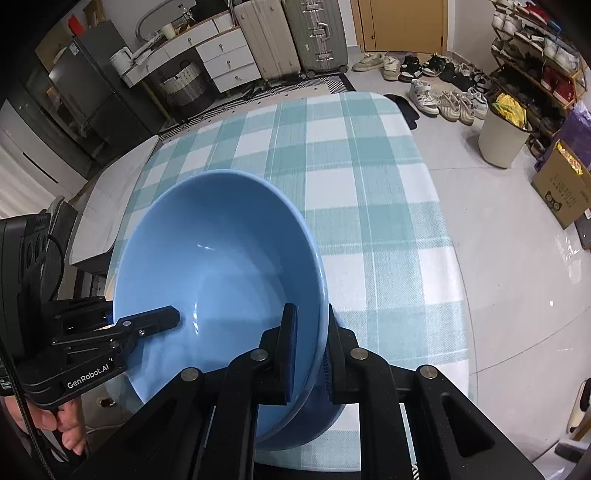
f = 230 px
Question: Where in the image do you see the floor, and how far from the camera (in centimeters)?
Answer: x=436, y=89, 87.1 cm

Question: From where the camera is, is the surface at x=470, y=118 the more distant one compared to the surface at x=279, y=157? (yes/no)
Answer: Yes.

Question: Point to any table.
Answer: x=369, y=185

